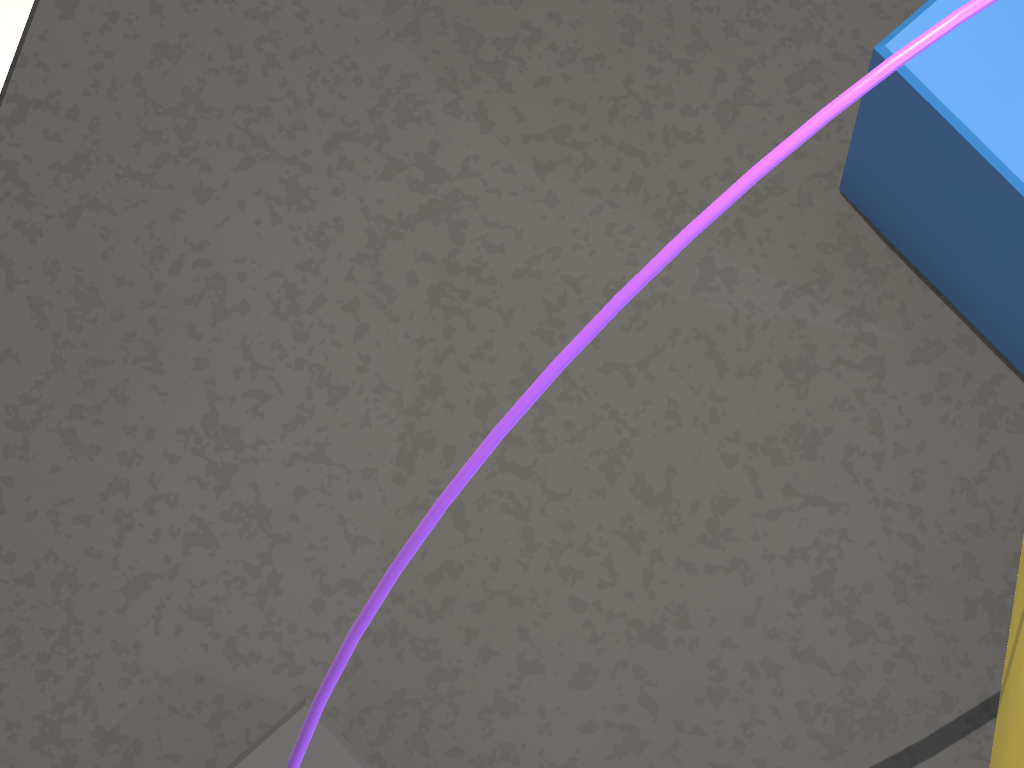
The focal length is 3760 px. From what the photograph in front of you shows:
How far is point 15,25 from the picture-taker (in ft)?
5.843

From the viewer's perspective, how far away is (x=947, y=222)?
1046 millimetres

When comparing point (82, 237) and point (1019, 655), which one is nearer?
point (1019, 655)

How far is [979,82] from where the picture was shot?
3.254 feet

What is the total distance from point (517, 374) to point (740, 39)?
0.406 feet

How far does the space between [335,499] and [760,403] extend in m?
0.125

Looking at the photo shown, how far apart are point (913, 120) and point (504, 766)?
21.3cm

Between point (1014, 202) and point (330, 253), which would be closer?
point (1014, 202)

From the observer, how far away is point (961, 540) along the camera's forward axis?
107.2 cm

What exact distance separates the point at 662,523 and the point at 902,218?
111 mm

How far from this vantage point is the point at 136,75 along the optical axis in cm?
111.3

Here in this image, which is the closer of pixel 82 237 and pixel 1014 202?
pixel 1014 202

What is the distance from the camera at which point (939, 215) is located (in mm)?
1047

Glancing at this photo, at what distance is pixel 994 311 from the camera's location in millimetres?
1066

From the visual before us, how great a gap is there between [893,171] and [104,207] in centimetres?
23.2

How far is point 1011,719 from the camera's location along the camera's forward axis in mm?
1012

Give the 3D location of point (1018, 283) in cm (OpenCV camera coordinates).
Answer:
(13.9, -2.8, 103.4)

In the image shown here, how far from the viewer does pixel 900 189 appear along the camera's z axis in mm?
1058

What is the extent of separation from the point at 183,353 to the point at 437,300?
7.5 centimetres

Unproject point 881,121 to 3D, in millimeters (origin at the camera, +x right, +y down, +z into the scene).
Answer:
(101, -72, 1031)

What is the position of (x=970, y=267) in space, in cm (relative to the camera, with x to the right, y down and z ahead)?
(12.9, -3.3, 105.6)
